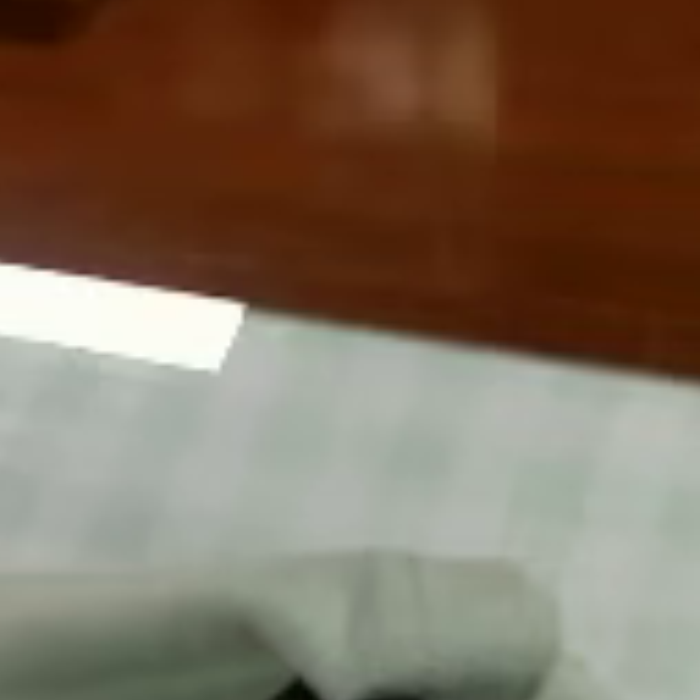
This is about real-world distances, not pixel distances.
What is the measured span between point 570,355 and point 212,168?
0.28 metres

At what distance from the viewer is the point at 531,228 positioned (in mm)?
773

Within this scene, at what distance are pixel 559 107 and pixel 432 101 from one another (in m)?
0.08

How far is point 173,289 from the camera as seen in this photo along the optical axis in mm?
796

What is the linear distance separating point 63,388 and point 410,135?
276 millimetres

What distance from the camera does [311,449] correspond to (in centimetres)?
71.6

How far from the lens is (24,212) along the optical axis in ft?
2.81

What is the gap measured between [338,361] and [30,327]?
0.21 meters

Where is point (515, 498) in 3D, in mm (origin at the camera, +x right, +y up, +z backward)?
(89, -80, -678)

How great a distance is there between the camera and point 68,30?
0.96m

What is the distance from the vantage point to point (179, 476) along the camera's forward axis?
2.368ft

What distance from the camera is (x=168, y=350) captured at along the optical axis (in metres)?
0.77

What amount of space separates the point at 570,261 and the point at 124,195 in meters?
0.30

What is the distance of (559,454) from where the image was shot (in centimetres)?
68.6

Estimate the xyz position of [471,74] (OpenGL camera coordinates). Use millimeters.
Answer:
(80, 181, -850)

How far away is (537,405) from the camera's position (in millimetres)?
704

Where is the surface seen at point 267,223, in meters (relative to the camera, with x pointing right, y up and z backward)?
(-0.053, 0.080, -0.813)

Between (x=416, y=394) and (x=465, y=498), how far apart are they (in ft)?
0.24
